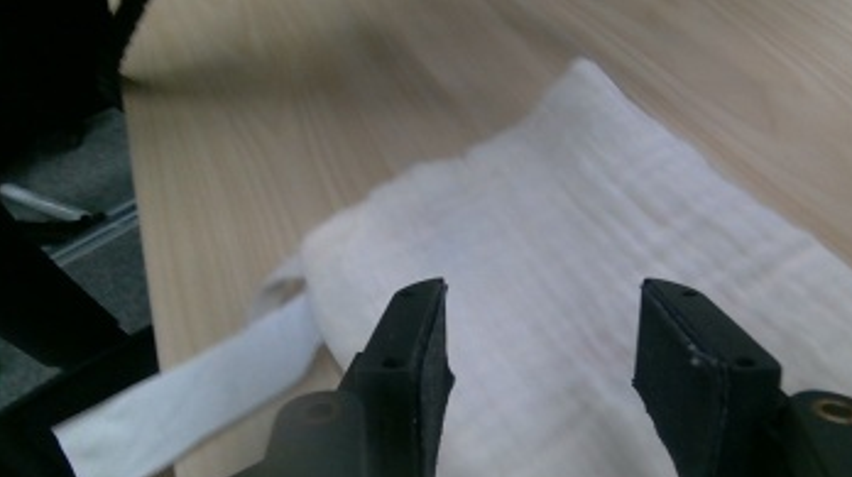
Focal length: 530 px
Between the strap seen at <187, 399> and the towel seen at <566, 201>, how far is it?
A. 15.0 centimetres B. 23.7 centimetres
A
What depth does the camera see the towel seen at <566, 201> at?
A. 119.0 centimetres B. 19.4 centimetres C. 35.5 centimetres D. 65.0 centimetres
B
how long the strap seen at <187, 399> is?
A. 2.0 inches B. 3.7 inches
B
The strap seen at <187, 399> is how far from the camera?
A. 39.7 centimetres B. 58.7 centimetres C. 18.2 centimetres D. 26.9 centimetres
C
